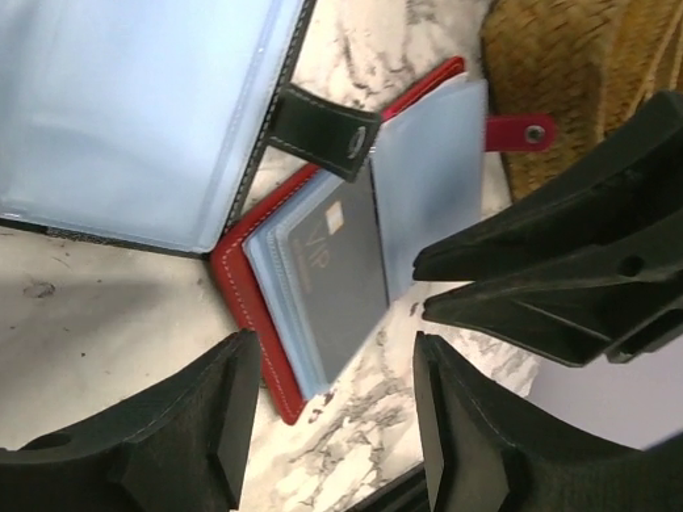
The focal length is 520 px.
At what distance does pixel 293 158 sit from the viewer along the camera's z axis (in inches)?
7.23

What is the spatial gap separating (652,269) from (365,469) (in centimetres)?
22.4

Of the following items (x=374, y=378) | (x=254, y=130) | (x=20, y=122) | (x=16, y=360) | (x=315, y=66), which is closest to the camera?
(x=20, y=122)

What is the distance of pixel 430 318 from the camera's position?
0.216 meters

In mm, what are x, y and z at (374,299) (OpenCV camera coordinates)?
(16, 21, 239)

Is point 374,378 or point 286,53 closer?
point 286,53

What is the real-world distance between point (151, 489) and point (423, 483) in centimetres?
40.0

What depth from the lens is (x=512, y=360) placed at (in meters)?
0.556

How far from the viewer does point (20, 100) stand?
105 millimetres

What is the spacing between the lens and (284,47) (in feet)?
0.501

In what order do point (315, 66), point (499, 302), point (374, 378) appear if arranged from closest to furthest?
point (315, 66) < point (499, 302) < point (374, 378)

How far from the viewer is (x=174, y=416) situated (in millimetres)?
84

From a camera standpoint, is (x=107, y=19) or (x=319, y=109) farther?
(x=319, y=109)

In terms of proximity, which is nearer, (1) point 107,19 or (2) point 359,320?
(1) point 107,19

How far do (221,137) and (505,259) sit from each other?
142 mm

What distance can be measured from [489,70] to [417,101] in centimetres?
7.5

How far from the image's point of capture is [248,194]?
0.566 ft

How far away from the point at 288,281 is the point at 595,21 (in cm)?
17.7

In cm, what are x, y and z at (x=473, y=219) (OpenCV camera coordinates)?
(7.4, -2.0, 28.9)

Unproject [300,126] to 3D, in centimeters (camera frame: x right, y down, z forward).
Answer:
(-1.4, -4.3, 17.4)

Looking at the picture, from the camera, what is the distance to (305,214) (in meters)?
0.178

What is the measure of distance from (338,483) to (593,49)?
10.48 inches

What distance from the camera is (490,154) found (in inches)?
12.67
